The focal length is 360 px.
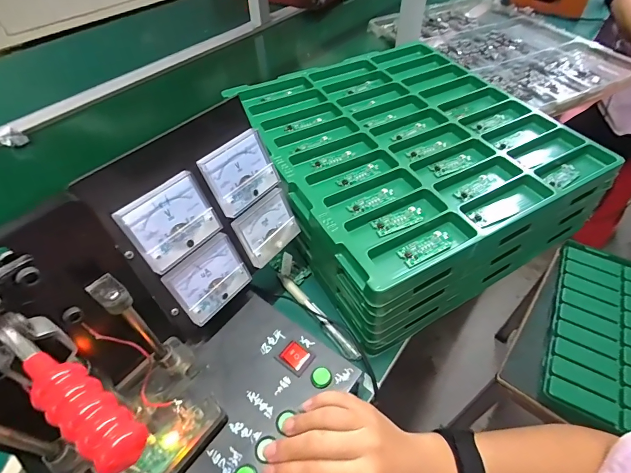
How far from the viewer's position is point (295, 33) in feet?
3.582

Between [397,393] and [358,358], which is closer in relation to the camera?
[358,358]

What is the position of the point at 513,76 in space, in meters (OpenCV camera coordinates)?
(0.445, -0.359, 0.783)

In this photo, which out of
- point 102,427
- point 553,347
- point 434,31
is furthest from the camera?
point 434,31

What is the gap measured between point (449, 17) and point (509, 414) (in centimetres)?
110.7

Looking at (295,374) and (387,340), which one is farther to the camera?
(387,340)

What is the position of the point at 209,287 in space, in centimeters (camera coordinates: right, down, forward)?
(-9.5, 4.6, 33.2)

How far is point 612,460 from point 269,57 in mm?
1120

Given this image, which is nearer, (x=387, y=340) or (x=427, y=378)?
(x=387, y=340)

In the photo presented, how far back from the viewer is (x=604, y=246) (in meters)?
1.486

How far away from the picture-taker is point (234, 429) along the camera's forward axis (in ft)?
0.972

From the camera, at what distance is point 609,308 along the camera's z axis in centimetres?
69.6

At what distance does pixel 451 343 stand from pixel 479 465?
0.905 metres

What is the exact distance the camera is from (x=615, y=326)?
2.208 ft

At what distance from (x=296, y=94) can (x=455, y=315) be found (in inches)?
35.93

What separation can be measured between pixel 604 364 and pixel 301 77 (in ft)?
2.405

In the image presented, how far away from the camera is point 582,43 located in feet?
2.884

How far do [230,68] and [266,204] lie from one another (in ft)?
4.116

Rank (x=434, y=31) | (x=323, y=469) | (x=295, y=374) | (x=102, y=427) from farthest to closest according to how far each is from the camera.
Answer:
(x=434, y=31), (x=295, y=374), (x=323, y=469), (x=102, y=427)

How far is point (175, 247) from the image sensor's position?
0.294m

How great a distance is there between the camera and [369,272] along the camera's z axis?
0.321 metres

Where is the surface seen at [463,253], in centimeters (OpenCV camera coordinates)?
(14.6, 1.7, 34.5)

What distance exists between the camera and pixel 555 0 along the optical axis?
1.137 metres
